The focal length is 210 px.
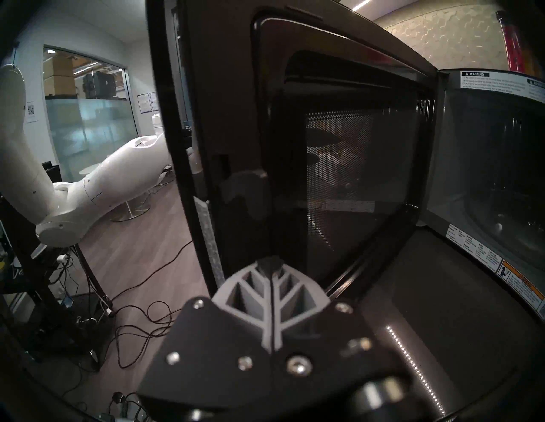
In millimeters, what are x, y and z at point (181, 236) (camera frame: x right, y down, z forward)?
(-929, 322, 2127)

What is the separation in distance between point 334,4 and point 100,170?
1.284 ft

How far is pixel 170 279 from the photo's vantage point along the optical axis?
155.3 cm

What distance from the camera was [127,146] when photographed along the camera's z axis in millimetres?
310

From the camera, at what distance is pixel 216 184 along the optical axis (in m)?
0.10

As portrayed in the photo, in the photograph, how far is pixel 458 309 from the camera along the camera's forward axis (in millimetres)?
220

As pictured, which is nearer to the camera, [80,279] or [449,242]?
[449,242]

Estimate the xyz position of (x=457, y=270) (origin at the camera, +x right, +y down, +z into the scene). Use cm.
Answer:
(29.8, 10.2, 27.9)

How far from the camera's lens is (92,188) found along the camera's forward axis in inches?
12.75

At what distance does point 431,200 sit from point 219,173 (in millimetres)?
439

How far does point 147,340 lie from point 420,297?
1.40 meters

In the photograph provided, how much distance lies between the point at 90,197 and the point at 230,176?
1.237 feet

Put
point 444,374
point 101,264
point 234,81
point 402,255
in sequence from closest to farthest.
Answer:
point 234,81 < point 444,374 < point 402,255 < point 101,264

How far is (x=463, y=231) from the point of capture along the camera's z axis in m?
0.30

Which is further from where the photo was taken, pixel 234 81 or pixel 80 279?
pixel 80 279

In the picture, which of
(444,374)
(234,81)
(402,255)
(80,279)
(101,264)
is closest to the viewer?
(234,81)

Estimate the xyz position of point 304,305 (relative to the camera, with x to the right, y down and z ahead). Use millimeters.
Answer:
(15, 43, 87)

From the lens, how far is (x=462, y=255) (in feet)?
0.99

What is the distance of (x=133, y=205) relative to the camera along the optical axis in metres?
3.05

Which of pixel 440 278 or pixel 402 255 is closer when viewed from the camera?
pixel 440 278

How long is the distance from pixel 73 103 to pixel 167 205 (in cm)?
209.2

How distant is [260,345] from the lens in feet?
0.19

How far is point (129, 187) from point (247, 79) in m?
0.32
